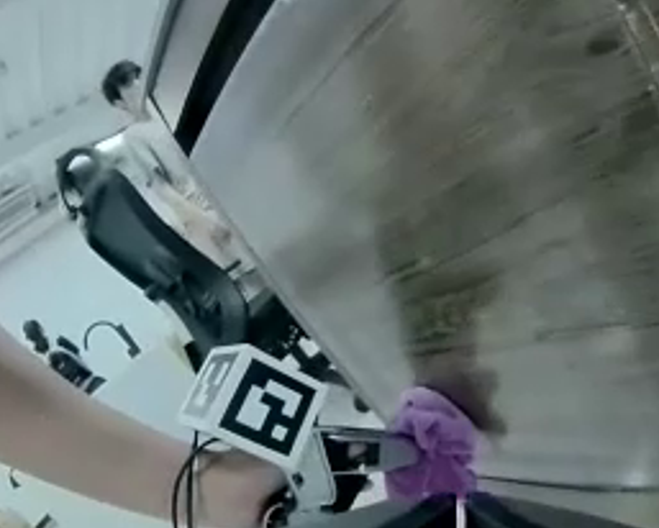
the point at column 578, row 301 camera range: 18 cm.
the point at column 639, row 14 camera range: 10 cm.
the point at column 601, row 452 camera range: 23 cm.
the point at column 514, row 301 camera range: 22 cm.
the point at column 314, row 485 camera range: 25 cm.
